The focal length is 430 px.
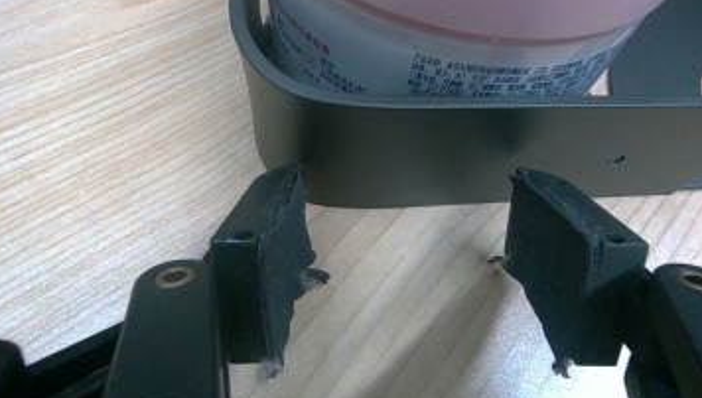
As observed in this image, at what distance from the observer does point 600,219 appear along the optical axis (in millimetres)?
67

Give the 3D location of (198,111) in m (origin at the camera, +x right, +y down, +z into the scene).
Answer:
(-0.045, -0.026, 0.127)

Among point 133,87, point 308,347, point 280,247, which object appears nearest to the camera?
point 280,247

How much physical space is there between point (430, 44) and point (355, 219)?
0.171ft

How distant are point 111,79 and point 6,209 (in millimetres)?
46

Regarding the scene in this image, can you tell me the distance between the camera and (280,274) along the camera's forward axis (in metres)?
0.08

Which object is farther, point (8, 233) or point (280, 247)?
point (8, 233)

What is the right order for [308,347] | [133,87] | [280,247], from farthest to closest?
1. [133,87]
2. [308,347]
3. [280,247]

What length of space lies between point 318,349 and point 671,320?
0.224ft

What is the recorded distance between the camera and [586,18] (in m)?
0.07

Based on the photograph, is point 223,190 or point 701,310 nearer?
point 701,310

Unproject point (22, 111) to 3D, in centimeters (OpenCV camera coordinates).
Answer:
(-9.3, -2.5, 12.4)

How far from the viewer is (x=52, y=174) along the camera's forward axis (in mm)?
115

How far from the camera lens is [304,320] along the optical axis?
0.10m

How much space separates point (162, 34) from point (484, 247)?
0.12m

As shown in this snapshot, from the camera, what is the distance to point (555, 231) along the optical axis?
0.07 metres

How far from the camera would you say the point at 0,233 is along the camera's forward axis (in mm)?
106

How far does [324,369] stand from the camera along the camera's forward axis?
0.10m

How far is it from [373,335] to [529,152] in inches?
2.18

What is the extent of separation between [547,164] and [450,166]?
23 mm

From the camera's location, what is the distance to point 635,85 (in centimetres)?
14.3

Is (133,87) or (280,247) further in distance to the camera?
(133,87)

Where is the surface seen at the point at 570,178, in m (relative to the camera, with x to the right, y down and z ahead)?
(0.057, -0.005, 0.108)
